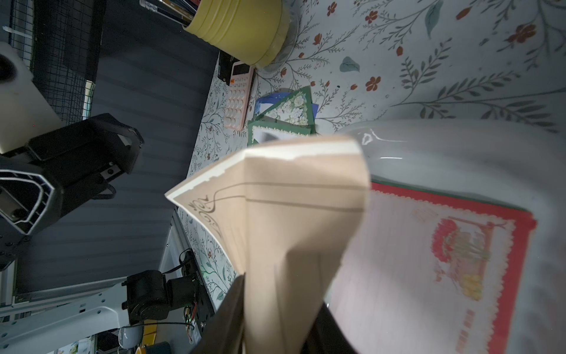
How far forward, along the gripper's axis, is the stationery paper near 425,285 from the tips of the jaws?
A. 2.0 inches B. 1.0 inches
A

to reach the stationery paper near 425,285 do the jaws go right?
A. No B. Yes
B

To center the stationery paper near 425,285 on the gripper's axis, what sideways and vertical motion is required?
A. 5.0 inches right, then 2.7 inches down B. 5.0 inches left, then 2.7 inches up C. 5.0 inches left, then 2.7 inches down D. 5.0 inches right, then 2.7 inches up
A

